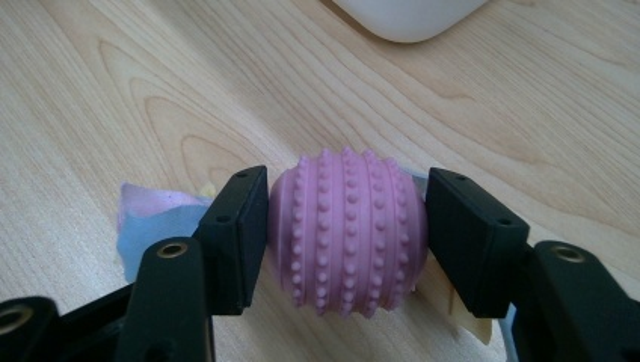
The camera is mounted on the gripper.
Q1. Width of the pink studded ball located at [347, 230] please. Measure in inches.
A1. 1.8

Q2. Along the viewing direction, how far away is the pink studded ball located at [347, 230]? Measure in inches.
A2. 3.4

